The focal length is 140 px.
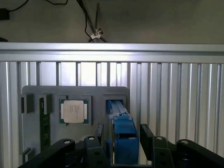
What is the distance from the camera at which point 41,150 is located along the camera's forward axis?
0.795 feet

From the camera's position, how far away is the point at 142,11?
42.13 inches

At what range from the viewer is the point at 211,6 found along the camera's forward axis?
1.082 meters

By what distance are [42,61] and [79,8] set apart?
3.233ft

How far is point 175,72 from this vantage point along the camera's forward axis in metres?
0.270

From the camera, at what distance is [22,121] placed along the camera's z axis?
271mm

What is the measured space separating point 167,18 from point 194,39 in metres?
0.264

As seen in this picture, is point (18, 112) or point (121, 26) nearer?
point (18, 112)

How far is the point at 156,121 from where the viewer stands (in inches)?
10.74

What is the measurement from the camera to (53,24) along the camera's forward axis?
1.073 m

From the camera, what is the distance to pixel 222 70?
10.67 inches

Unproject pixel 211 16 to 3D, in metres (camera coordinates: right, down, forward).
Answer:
(0.794, -0.553, 1.082)

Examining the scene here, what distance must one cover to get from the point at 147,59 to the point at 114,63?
2.53 inches

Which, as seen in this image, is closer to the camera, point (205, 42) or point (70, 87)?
point (70, 87)

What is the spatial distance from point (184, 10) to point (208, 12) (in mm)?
194

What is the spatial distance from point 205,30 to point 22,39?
4.774ft

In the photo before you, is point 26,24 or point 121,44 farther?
point 26,24

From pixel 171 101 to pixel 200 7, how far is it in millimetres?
1188

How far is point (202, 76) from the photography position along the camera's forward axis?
271 mm

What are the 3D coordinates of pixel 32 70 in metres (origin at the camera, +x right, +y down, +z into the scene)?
(-0.154, -0.030, 0.268)

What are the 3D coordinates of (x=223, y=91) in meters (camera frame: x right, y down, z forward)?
(0.224, 0.012, 0.272)
